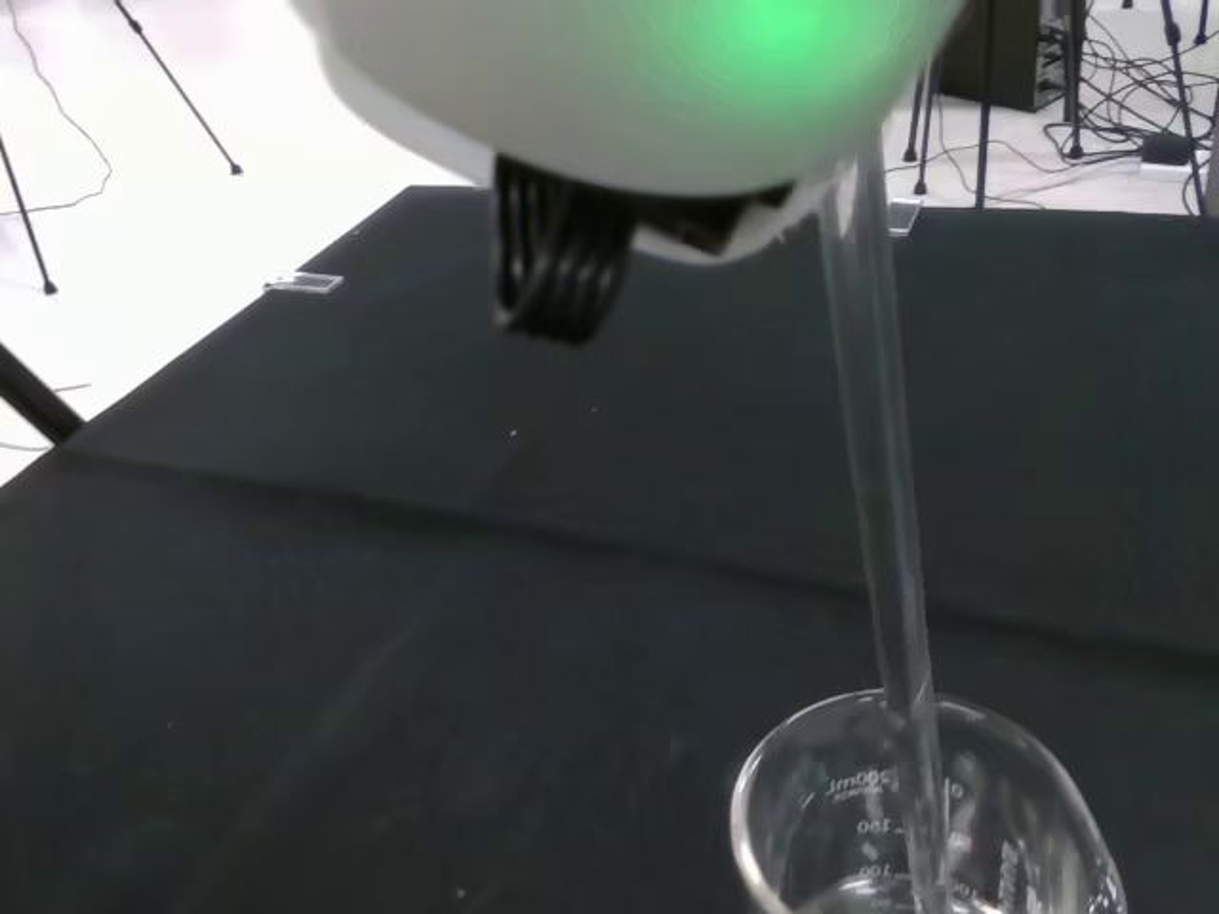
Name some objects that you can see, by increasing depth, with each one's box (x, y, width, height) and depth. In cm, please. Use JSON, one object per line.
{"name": "clear glass beaker", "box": [731, 691, 395, 223], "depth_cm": 26.2}
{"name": "black tripod", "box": [0, 345, 84, 99], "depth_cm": 60.0}
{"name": "white power strip", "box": [1139, 164, 70, 21], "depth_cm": 244.0}
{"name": "black cable", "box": [1044, 15, 175, 151], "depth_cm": 282.4}

